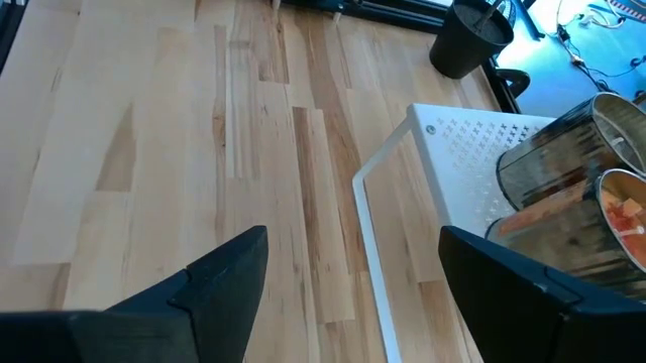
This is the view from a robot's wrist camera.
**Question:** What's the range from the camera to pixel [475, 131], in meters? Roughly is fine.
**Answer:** 0.31 m

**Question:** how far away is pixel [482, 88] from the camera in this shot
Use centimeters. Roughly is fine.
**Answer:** 63 cm

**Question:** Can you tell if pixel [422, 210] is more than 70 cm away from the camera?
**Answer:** no

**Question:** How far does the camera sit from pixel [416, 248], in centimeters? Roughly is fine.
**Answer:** 42 cm

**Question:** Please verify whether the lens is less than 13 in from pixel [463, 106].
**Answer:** no

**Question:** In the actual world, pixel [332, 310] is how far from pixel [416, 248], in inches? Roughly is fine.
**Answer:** 5 in

